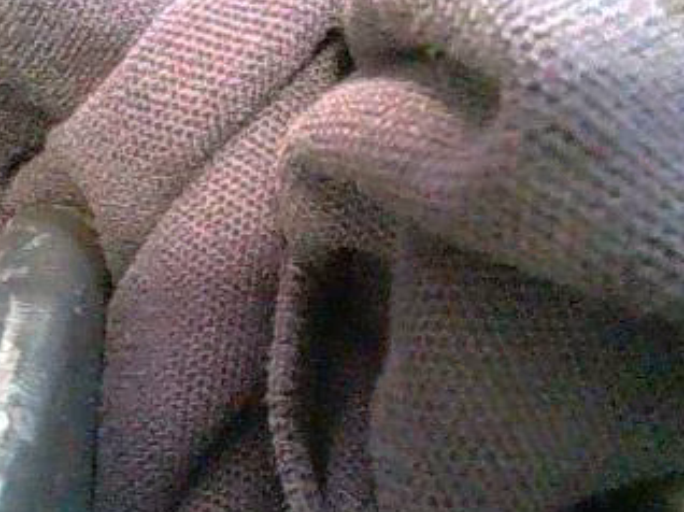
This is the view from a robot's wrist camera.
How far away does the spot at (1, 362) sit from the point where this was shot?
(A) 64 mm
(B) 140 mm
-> (A)
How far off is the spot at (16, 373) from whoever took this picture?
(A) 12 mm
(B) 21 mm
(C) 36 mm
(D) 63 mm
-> (D)
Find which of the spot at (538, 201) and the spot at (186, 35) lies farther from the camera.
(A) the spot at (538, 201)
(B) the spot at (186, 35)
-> (B)
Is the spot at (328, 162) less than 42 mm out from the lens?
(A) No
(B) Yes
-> (A)
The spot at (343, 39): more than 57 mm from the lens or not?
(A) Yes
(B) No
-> (A)
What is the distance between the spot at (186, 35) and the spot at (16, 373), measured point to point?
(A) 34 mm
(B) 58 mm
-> (A)
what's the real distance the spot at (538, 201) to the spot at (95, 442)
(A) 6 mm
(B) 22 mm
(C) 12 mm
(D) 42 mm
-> (D)
